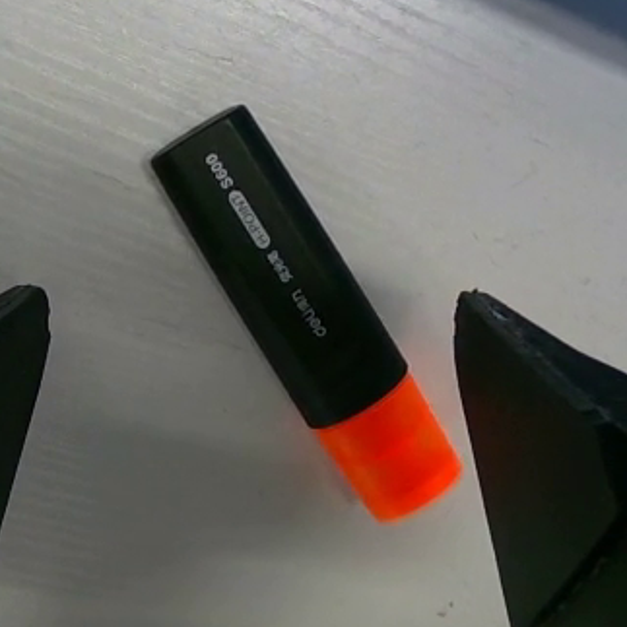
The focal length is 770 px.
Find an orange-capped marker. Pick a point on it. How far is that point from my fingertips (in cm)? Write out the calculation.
Where the fingertips would meet: at (247, 304), depth ≈ 14.9 cm
Orange-capped marker: at (286, 280), depth ≈ 16.6 cm
Forward = object depth - fingertip depth = 16.6 - 14.9 = 1.7 cm
Right of the fingertips ≈ 0.8 cm
Down from the fingertips ≈ -0.3 cm
Distance = √(forward² + right² + down²) = √(1.7² + 0.8² + (-0.3)²) = 1.9 cm
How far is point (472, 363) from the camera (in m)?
0.14
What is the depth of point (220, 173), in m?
0.16
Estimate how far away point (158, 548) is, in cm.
19.1
